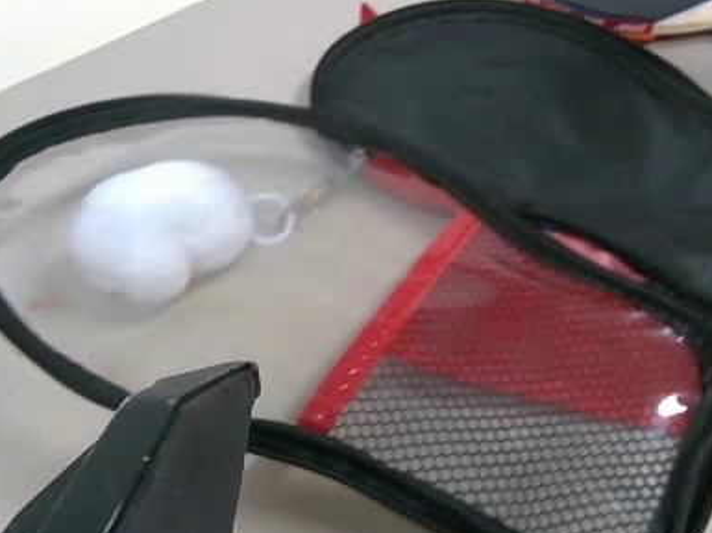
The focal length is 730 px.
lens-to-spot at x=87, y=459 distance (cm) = 7
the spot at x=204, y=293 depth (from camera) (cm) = 25
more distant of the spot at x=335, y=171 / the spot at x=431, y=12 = spot at x=431, y=12
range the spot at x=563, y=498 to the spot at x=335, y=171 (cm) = 17
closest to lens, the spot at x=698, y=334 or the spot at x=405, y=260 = spot at x=698, y=334
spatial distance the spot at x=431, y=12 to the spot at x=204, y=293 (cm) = 22
